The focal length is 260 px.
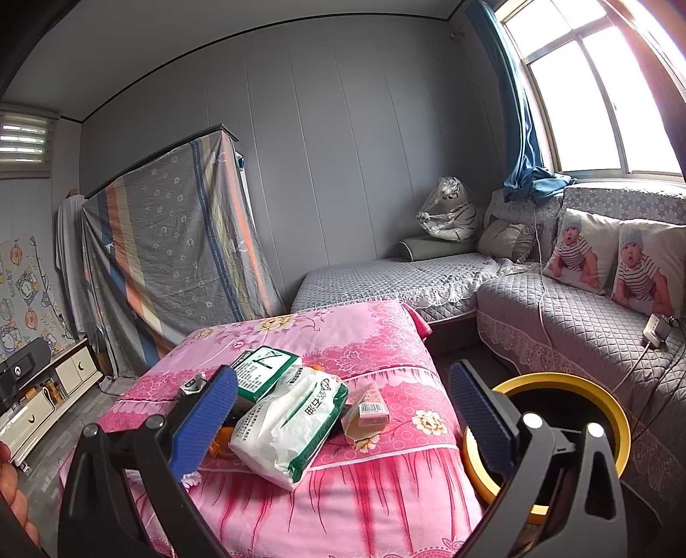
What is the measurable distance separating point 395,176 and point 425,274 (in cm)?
99.9

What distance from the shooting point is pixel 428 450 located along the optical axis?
256mm

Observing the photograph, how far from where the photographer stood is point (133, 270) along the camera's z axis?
1480 mm

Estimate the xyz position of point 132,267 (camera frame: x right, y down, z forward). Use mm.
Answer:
(-1547, -177, 1475)

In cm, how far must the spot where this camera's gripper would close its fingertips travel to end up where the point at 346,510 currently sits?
19.1

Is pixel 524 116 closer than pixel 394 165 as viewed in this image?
Yes

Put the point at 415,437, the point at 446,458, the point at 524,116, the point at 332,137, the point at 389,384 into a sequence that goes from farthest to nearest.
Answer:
the point at 332,137 > the point at 524,116 > the point at 389,384 > the point at 415,437 > the point at 446,458

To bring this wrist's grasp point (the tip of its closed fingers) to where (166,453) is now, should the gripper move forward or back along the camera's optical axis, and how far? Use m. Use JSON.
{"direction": "back", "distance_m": 0.075}

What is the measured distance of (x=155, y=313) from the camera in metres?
1.566

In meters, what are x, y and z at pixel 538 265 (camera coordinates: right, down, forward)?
(1.113, -0.148, 1.201)

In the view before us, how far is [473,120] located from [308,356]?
250.3 centimetres

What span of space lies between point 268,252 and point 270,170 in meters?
0.664

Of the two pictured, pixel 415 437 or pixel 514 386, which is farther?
pixel 514 386

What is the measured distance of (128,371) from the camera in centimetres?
165.3

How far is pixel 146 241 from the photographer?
1.449 meters

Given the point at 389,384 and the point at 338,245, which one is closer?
the point at 389,384

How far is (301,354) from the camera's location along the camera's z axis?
563 millimetres

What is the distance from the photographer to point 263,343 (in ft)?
2.130

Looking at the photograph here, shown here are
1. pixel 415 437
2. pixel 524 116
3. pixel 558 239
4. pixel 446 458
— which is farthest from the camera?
pixel 524 116

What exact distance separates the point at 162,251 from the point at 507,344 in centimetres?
205.3

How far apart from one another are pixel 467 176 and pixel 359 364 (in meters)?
2.178

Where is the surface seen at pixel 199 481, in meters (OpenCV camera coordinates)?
(-0.187, 0.246, 0.237)

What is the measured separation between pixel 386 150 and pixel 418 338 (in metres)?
1.834

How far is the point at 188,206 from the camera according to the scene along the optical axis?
56.13 inches

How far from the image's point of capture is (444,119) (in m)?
1.842

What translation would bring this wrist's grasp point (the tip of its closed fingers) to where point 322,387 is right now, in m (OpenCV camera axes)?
(-0.027, 0.084, 0.188)

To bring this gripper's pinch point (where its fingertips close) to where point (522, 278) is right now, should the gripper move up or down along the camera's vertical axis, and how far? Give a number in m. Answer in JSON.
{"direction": "up", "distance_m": 0.099}
